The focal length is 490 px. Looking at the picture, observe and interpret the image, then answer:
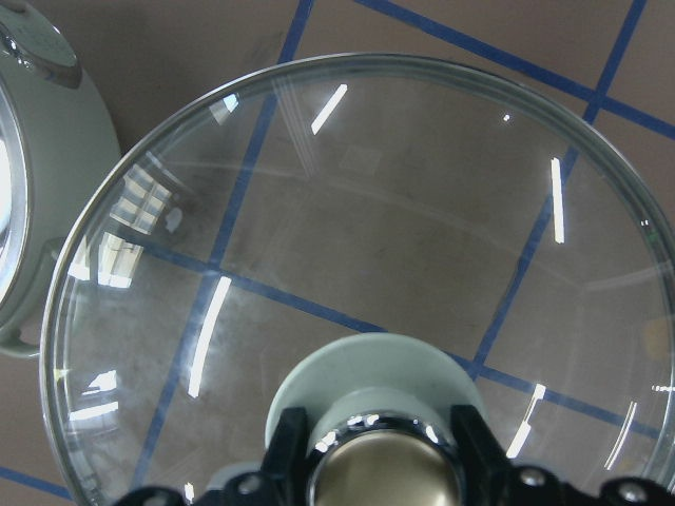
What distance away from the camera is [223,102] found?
0.202 meters

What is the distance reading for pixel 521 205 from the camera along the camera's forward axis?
0.362 m

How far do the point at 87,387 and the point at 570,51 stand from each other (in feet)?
1.281

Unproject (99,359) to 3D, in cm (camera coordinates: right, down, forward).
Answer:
(-10.7, 4.8, 21.3)

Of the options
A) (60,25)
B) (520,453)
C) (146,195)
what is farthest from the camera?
(520,453)

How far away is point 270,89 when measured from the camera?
20.5 cm

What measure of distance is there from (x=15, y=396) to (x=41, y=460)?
0.201 feet

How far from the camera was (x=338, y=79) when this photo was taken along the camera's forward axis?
8.16 inches

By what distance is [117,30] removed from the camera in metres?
0.362

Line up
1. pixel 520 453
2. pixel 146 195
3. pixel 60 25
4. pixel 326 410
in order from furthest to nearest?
pixel 520 453, pixel 60 25, pixel 146 195, pixel 326 410

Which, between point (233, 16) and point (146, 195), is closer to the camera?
point (146, 195)

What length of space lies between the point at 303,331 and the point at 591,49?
31.0 centimetres

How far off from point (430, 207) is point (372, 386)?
0.237 m

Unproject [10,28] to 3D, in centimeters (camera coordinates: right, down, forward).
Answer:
(-17.9, -11.8, 25.8)

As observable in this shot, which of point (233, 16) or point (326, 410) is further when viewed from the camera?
point (233, 16)

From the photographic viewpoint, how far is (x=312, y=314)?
376mm

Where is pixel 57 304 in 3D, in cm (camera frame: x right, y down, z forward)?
(-11.5, 2.2, 19.4)

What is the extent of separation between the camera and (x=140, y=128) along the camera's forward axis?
375 millimetres

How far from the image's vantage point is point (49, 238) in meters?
0.270

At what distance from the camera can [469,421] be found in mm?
131

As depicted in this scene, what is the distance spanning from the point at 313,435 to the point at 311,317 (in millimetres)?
243

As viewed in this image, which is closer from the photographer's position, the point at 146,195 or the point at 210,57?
the point at 146,195

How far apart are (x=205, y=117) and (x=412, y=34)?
22.6cm
